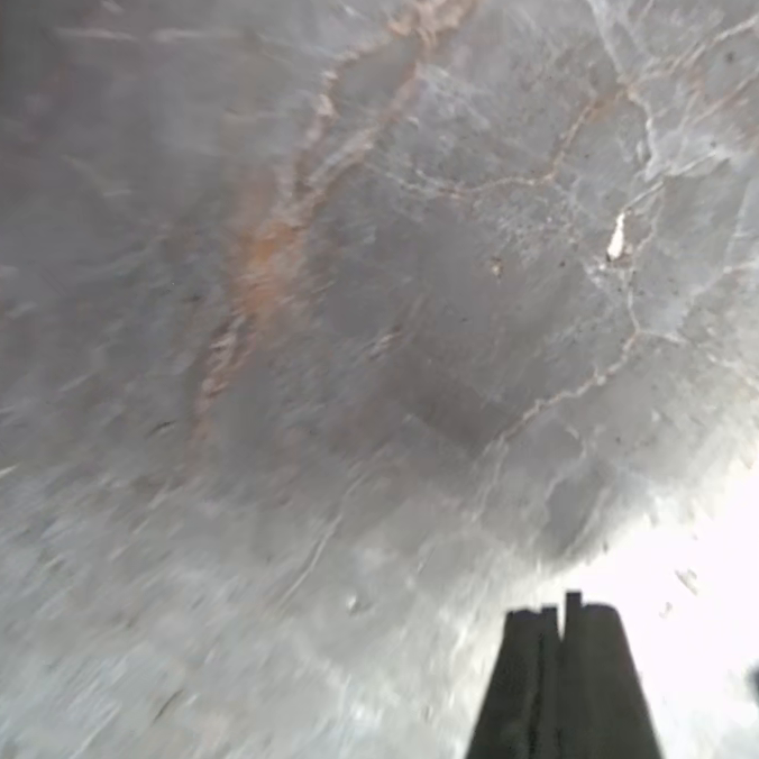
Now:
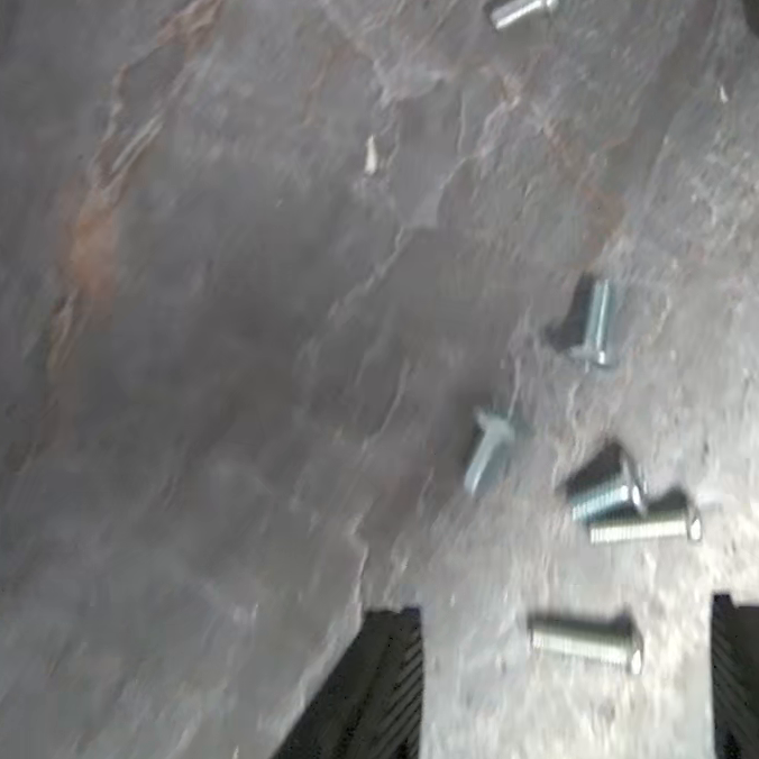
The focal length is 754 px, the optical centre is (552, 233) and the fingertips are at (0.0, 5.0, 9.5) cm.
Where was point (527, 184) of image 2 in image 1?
out of view
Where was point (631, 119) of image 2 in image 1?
out of view
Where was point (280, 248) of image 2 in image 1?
[485, 323]
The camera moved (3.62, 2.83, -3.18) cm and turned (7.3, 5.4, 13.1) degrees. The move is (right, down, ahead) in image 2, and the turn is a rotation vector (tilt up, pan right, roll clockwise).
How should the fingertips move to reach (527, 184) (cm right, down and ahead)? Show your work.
Same point in image 1: out of view, so can't triangulate
Depth: about 15.1 cm
Right of the camera = (x - centre x) * depth / focal length = (527 - 552) * 15.1 / 754 = -0.5 cm
Down from the camera = (y - centre y) * depth / focal length = (184 - 233) * 15.1 / 754 = -1.0 cm
Offset = (right, down, depth) - fingertips = (-0.5, -1.0, 15.1) - (0.0, 5.0, 9.5) = (-0.5, -6.0, 5.6) cm
Between the fingers? no
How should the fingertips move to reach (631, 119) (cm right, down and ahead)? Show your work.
Same point in image 1: out of view, so can't triangulate
Depth: about 15.3 cm
Right of the camera = (x - centre x) * depth / focal length = (631 - 552) * 15.3 / 754 = 1.6 cm
Down from the camera = (y - centre y) * depth / focal length = (119 - 233) * 15.3 / 754 = -2.3 cm
Offset = (right, down, depth) - fingertips = (1.6, -2.3, 15.3) - (0.0, 5.0, 9.5) = (1.6, -7.3, 5.8) cm
Between the fingers? no
